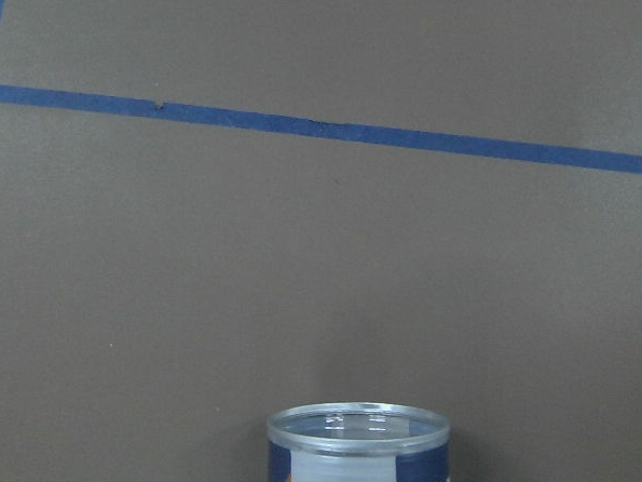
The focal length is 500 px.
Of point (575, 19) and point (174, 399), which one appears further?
point (575, 19)

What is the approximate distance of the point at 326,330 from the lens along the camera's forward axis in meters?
0.26

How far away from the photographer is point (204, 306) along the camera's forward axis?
10.06 inches

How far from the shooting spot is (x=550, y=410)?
250 millimetres

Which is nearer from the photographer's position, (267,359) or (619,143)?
(267,359)

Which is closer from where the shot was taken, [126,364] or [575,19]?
[126,364]

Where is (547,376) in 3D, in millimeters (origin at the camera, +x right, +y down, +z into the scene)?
(114, 68, 253)

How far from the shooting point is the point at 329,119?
0.893 ft

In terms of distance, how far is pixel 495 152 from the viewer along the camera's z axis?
0.27 meters

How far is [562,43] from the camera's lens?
0.28 m

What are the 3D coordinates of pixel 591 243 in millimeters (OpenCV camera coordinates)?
(142, 1, 264)

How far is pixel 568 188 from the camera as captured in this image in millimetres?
268

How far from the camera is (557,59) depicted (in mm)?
279

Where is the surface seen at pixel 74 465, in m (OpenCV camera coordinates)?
(-0.121, 0.110, 0.243)

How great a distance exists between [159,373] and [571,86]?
0.876 feet

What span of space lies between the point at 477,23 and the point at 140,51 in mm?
188

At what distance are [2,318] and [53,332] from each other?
0.03 m

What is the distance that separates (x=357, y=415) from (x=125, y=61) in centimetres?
22.5

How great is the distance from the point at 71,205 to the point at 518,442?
258mm

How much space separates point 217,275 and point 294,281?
0.130 feet

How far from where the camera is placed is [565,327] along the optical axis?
25.7 centimetres
